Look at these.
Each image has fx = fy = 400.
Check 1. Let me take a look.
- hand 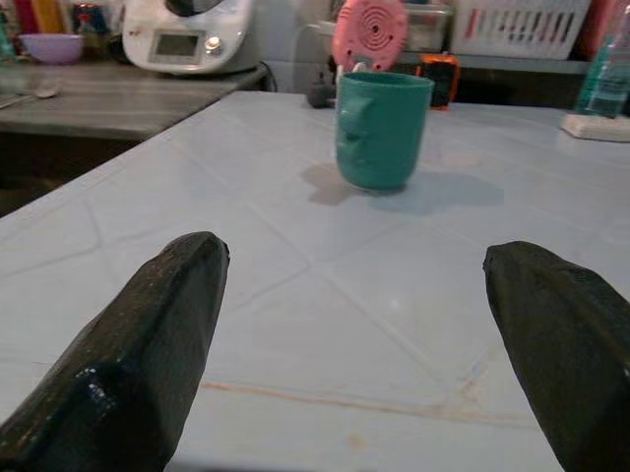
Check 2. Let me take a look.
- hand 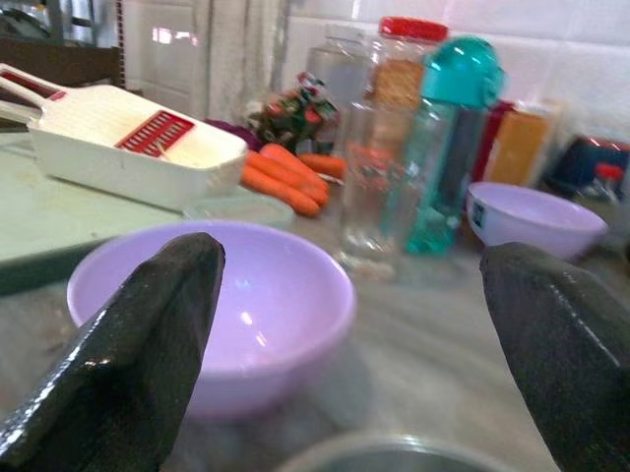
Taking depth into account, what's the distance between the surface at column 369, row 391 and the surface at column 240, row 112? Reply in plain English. Measured point to point, the surface at column 369, row 391 and the surface at column 240, row 112 are 81.0 cm apart.
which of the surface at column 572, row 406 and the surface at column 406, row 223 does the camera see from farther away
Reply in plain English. Of the surface at column 572, row 406 and the surface at column 406, row 223, the one with the larger depth is the surface at column 406, row 223.
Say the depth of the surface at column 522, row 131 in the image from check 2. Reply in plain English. The camera is separated from the surface at column 522, row 131 in the image from check 2 by 50.4 cm.
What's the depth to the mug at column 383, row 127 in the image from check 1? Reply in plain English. The camera is separated from the mug at column 383, row 127 in the image from check 1 by 32.2 cm.
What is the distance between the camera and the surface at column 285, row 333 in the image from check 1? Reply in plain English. Relative to the camera, the surface at column 285, row 333 in the image from check 1 sits at a depth of 20.2 cm.
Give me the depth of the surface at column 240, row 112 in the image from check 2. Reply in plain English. The surface at column 240, row 112 in the image from check 2 lies at roughly 92.9 cm from the camera.
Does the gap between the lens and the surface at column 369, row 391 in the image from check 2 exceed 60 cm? Nope
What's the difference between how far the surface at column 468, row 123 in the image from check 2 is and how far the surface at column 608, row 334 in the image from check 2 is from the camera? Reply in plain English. The distance from the camera to the surface at column 468, row 123 in the image from check 2 exceeds that to the surface at column 608, row 334 in the image from check 2 by 32.1 cm.
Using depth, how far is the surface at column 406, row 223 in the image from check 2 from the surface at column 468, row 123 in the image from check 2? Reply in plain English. The 3D distance between the surface at column 406, row 223 in the image from check 2 and the surface at column 468, row 123 in the image from check 2 comes to 12.0 cm.
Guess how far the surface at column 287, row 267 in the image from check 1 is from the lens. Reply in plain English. The distance from the camera to the surface at column 287, row 267 in the image from check 1 is 25.5 cm.
